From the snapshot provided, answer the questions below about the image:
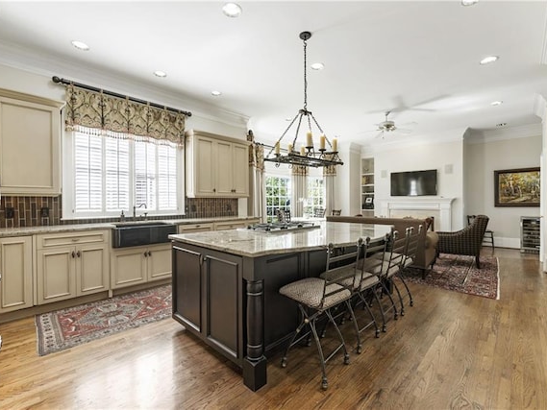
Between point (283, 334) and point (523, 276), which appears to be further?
point (523, 276)

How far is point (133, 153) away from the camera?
421cm

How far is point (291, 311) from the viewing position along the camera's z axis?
7.26 ft

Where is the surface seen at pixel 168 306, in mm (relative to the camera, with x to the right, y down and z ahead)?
(-1184, 1154, 3242)

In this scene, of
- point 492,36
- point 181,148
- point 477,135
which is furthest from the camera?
point 477,135

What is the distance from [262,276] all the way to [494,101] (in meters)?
5.43

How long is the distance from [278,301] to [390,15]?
2.74 m

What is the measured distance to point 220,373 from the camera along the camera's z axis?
1988 millimetres

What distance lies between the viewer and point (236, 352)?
1950mm

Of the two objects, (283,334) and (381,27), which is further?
(381,27)

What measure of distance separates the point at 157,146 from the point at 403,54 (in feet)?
12.0

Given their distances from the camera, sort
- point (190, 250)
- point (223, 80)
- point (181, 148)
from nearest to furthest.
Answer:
point (190, 250) → point (223, 80) → point (181, 148)

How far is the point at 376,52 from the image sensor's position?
3248 millimetres

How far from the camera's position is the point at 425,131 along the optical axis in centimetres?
689

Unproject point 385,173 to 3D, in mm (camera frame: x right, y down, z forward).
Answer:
(3229, -916, 8148)

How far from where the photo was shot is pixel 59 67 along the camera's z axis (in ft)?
11.4

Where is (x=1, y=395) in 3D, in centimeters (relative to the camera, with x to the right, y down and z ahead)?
(-167, 117, 179)

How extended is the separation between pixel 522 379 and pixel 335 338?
1.28m

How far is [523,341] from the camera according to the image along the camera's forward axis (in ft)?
7.68

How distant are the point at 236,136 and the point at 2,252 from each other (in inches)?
150

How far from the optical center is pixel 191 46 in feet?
10.3

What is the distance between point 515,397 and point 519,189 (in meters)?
6.76
